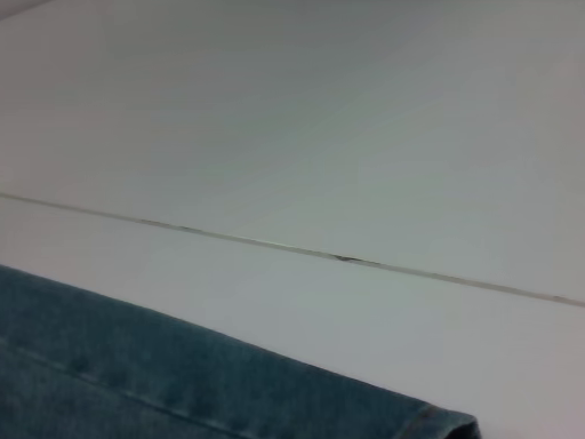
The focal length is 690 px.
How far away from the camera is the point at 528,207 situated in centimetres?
42.1

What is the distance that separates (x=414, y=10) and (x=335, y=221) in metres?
0.493

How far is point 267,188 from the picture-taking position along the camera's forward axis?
48.2 cm

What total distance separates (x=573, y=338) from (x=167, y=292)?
210 millimetres

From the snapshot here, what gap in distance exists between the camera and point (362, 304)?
0.356 m

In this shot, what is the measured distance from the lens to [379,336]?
13.12 inches

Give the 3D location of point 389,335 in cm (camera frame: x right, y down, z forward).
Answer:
(4.7, 5.6, 33.3)

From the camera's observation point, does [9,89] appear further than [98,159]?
Yes

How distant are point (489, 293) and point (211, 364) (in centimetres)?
14.6

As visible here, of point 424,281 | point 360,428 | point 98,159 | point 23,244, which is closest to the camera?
point 360,428

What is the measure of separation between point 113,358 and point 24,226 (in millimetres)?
191

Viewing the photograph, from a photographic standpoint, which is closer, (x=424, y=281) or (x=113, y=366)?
(x=113, y=366)

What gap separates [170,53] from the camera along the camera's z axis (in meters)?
0.793

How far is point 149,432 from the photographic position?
285mm

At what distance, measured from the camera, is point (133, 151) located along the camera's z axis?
563mm

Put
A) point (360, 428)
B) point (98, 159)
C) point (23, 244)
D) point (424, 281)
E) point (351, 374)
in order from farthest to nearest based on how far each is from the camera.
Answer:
1. point (98, 159)
2. point (23, 244)
3. point (424, 281)
4. point (351, 374)
5. point (360, 428)

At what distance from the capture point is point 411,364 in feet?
1.032

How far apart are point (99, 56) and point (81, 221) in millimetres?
402

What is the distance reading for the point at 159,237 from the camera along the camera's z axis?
43.9cm

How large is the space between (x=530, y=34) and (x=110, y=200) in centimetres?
46.8

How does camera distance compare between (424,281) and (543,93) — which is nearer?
(424,281)

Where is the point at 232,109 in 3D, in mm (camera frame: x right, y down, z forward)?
(-54, -99, 621)

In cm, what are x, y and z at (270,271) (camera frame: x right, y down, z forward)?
(-1.3, 3.0, 39.2)
